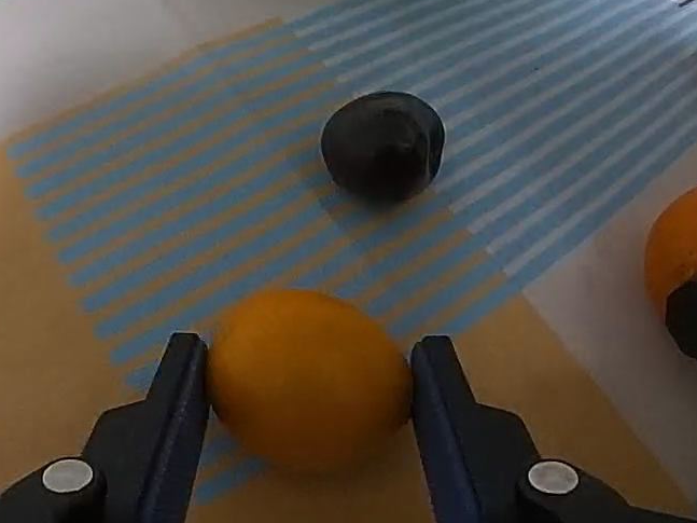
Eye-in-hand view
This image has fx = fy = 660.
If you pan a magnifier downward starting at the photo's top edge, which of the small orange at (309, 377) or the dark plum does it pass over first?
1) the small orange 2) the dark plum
2
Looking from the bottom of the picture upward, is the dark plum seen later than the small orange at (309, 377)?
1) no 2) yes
2
